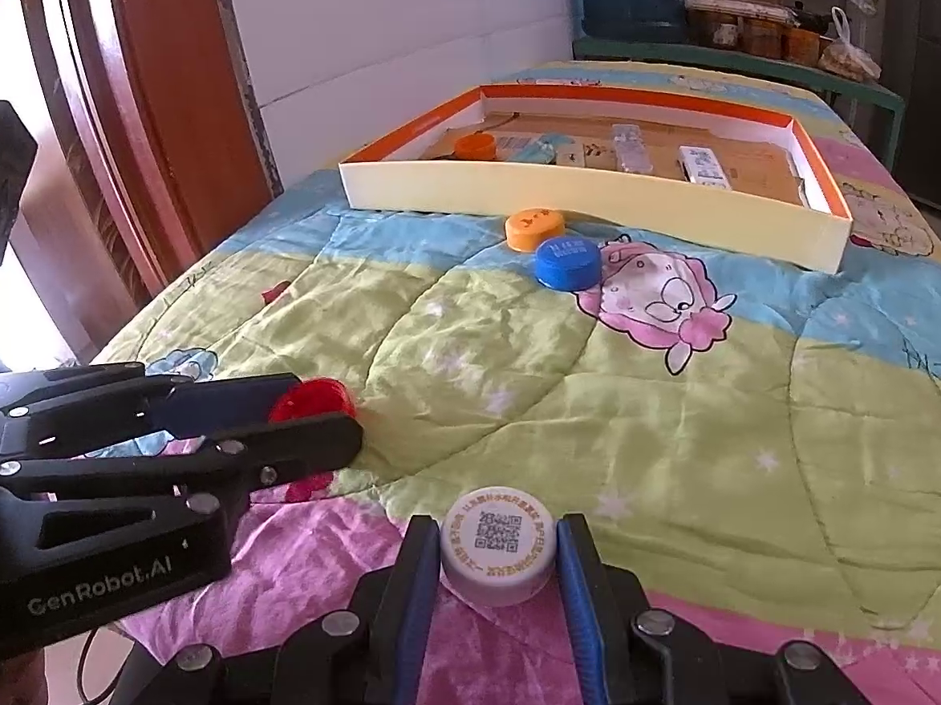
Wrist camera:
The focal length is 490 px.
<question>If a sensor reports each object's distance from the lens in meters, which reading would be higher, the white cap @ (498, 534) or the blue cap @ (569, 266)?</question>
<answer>the blue cap</answer>
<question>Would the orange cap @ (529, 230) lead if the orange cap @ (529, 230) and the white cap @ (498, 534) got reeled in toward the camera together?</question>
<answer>no</answer>
